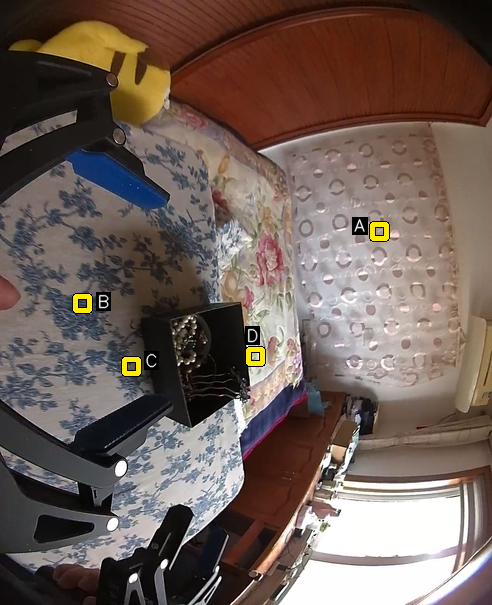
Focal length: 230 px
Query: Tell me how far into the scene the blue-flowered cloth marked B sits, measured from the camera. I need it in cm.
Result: The range from the camera to the blue-flowered cloth marked B is 19.5 cm.
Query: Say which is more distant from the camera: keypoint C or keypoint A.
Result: Of keypoint C and keypoint A, the one sitting further away is keypoint A.
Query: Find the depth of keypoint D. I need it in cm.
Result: From where the picture was taken, keypoint D is about 100.8 cm away.
